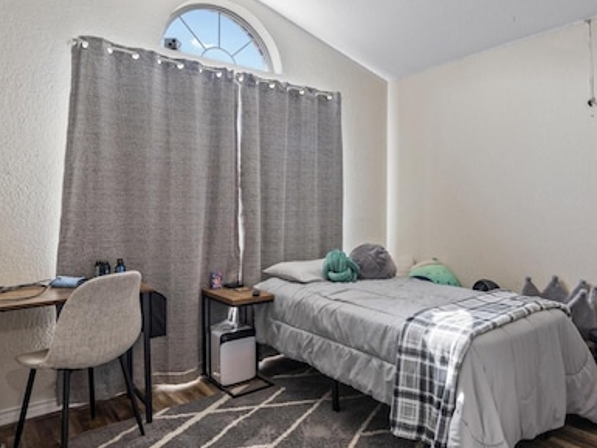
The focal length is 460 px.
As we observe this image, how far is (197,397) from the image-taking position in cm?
312

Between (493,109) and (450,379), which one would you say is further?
(493,109)

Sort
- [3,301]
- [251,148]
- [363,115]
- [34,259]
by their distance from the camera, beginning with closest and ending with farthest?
[3,301], [34,259], [251,148], [363,115]

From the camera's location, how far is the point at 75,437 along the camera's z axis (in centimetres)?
270

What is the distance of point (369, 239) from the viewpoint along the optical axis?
437 cm

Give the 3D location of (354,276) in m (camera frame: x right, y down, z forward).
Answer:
(0.43, 0.39, 3.43)

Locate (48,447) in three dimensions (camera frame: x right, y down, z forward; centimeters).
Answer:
(-126, 114, 264)

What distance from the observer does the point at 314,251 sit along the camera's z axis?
3.96 m

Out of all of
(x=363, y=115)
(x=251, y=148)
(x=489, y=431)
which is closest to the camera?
(x=489, y=431)

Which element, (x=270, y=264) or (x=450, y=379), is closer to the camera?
(x=450, y=379)

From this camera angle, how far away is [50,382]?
3.07 metres

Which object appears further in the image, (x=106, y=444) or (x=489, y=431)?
(x=106, y=444)

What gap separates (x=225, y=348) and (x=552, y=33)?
3.20m

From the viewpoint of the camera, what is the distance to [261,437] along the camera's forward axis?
2.54 m

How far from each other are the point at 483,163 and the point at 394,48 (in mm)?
1260

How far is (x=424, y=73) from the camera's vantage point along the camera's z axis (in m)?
4.05

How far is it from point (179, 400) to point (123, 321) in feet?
2.83

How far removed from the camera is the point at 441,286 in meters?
3.18

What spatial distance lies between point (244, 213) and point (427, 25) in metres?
2.03

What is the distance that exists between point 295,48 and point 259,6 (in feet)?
1.42

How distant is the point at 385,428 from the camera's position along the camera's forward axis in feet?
8.35

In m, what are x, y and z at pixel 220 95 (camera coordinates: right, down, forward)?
(-0.56, -0.96, 3.45)

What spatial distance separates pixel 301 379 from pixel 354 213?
159 cm
